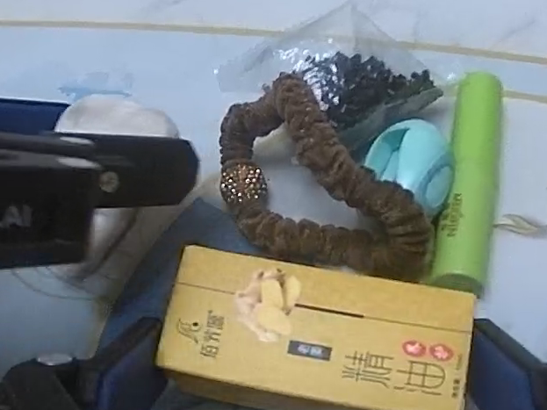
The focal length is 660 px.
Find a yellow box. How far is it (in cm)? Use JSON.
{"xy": [262, 333], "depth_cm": 12.9}
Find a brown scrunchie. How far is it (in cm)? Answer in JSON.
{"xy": [399, 254], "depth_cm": 18.2}
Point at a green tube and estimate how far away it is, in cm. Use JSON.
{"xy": [467, 222], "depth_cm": 19.3}
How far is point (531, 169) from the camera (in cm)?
22.1
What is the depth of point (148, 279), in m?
0.21
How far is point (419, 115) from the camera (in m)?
0.23
